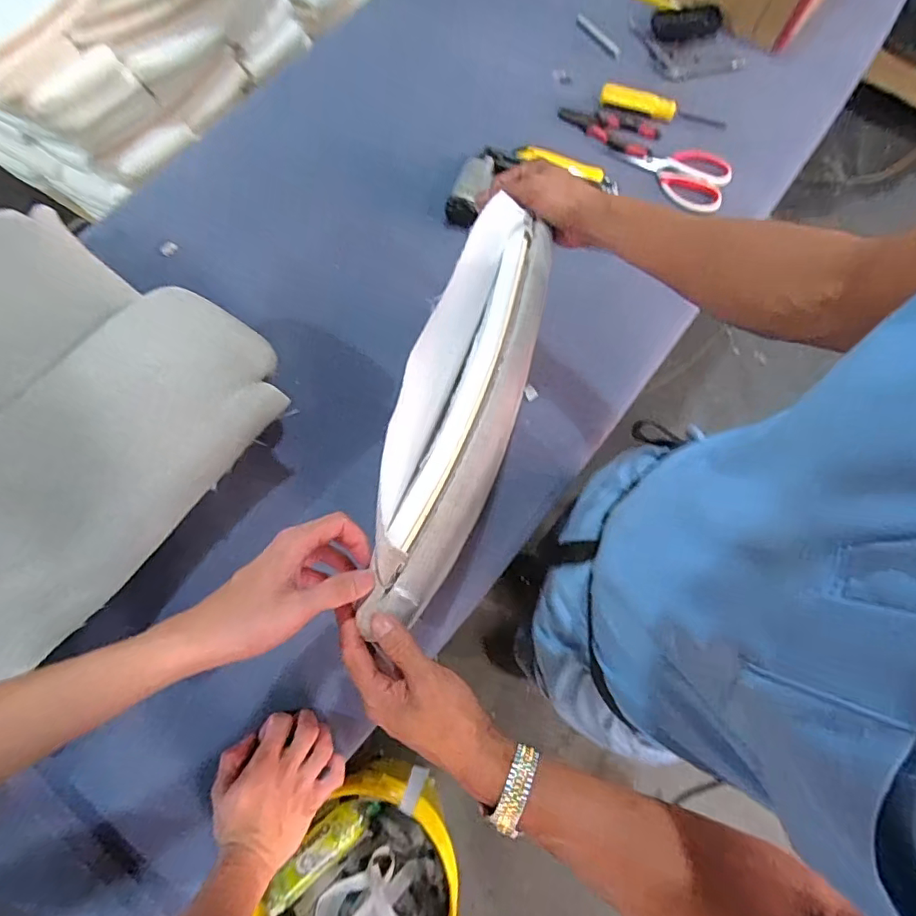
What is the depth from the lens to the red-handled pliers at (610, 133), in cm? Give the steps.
Edge pixels: (558, 111), (651, 153)
Real size across the view ≈ 15.6 cm
Size in the image = sqrt((651 - 558)^2 + (153 - 111)^2) = 102 px
Focal length ≈ 520 px
Distance from the camera = focal length * real size / size in the image = 520 * 15.6 / 102 = 79.5 cm
